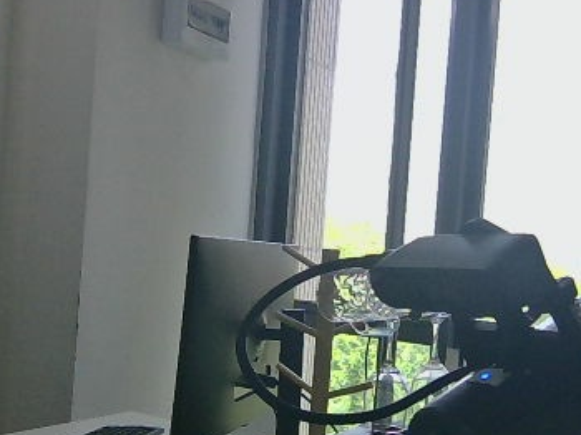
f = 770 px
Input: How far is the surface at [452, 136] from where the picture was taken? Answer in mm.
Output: 2830 mm or so.
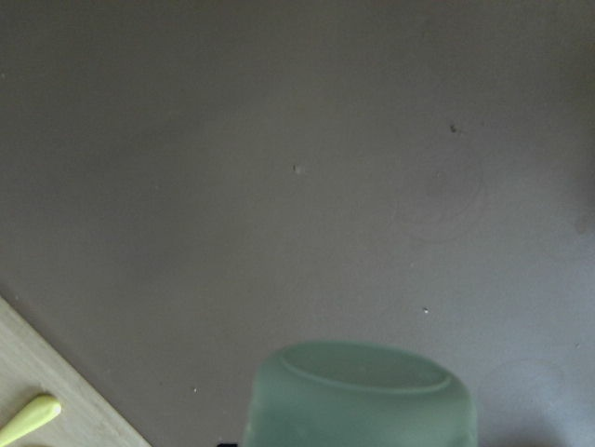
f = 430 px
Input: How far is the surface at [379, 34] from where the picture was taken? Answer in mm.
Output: 230 mm or so.
